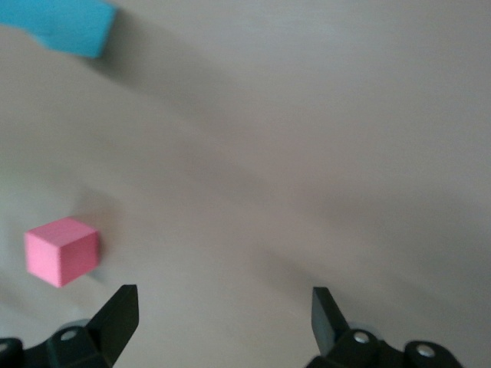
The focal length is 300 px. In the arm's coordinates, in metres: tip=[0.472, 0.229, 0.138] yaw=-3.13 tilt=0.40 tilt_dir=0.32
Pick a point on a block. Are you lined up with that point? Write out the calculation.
Block: pixel (62, 247)
Spot straight below the gripper: (289, 214)
Error right in the image: about -0.261 m
Error up in the image: about -0.056 m
Image right, in the arm's axes = (cos(yaw), sin(yaw)) = (cos(-3.13), sin(-3.13)) = (-1.000, -0.012)
Image up, in the arm's axes = (-sin(yaw), cos(yaw)) = (0.012, -1.000)
Move = error right * image right + error up * image up = -0.261 * (-1.000, -0.012) + (-0.056) * (0.012, -1.000) = (0.260, 0.059) m
New position = tip + move = (0.472, 0.229) + (0.260, 0.059) = (0.732, 0.288) m
Distance to move = sqrt(0.260^2 + 0.059^2) = 0.267 m
Lined up (within 0.02 m)? 0.267 >= 0.02, so no
